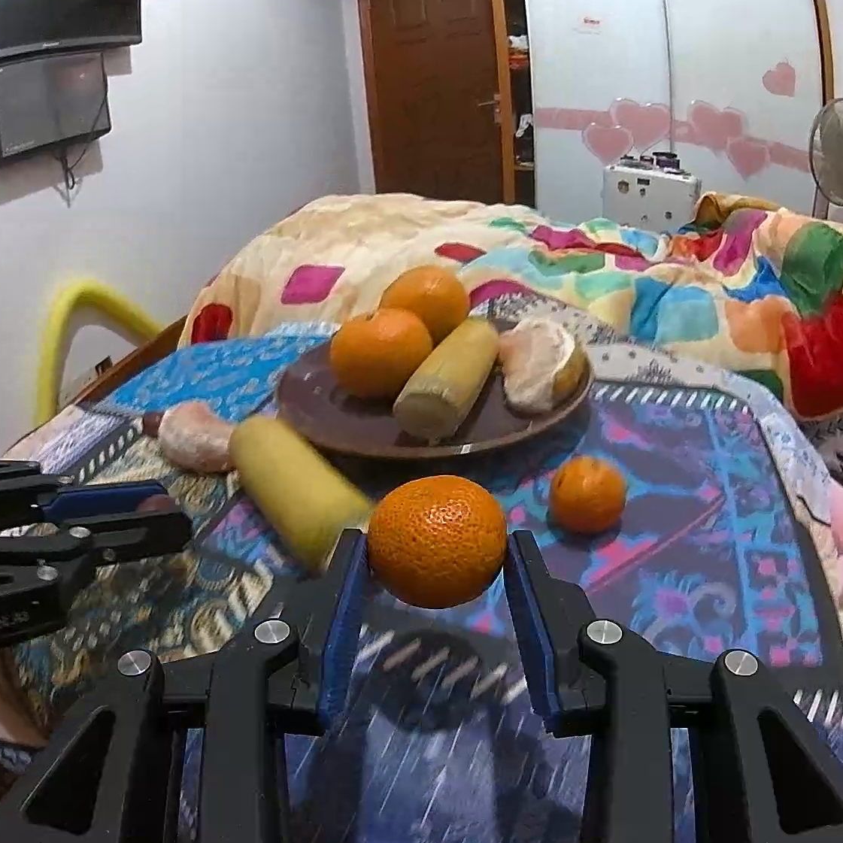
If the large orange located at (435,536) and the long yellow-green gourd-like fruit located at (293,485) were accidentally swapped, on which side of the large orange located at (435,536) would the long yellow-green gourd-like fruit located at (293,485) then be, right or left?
right
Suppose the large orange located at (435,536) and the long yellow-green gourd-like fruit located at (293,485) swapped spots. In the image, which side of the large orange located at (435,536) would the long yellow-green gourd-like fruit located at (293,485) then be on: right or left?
right
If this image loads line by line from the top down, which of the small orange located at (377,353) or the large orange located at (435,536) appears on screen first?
the small orange
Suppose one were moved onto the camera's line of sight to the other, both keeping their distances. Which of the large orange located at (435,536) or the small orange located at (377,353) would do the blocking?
the large orange
